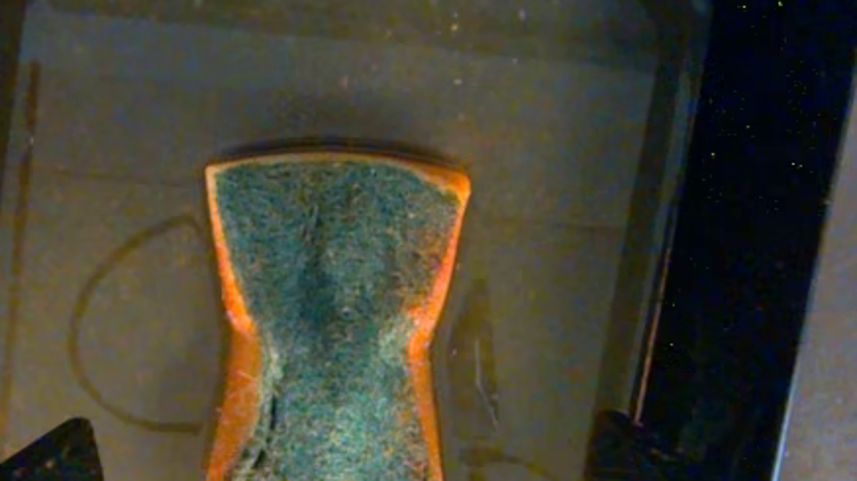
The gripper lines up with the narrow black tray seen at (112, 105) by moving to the left.
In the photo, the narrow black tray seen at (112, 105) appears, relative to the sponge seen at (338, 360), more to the left.
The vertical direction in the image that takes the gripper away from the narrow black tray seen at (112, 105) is down.
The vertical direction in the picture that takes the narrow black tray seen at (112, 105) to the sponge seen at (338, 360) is down.
